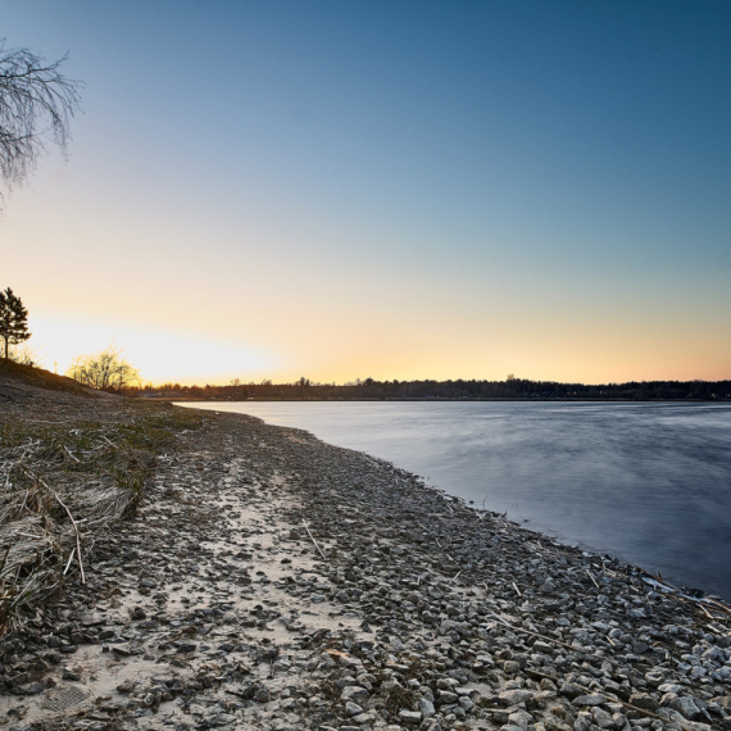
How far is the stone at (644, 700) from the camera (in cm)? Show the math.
Edge pixels: (630, 695), (659, 705)
Physical span ~ 29.1 cm
Span in pixels = sqrt((659 - 630)**2 + (705 - 695)**2) = 31 px
Focal length ~ 480 px
Depth = focal length * physical span / span in pixels = 480 * 29.1 / 31 = 450.6 cm
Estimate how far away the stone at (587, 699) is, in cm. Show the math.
Edge pixels: (572, 703), (606, 697)
Physical span ~ 32.1 cm
Span in pixels = sqrt((606 - 572)**2 + (703 - 697)**2) = 35 px
Depth = focal length * physical span / span in pixels = 480 * 32.1 / 35 = 440.2 cm
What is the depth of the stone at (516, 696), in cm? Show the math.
Edge pixels: (499, 699), (533, 693)
Physical span ~ 32.3 cm
Span in pixels = sqrt((533 - 499)**2 + (699 - 693)**2) = 35 px
Depth = focal length * physical span / span in pixels = 480 * 32.3 / 35 = 443.0 cm
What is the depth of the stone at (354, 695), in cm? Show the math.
Edge pixels: (341, 692), (369, 695)
Physical span ~ 25.1 cm
Span in pixels = sqrt((369 - 341)**2 + (695 - 692)**2) = 28 px
Depth = focal length * physical span / span in pixels = 480 * 25.1 / 28 = 430.3 cm
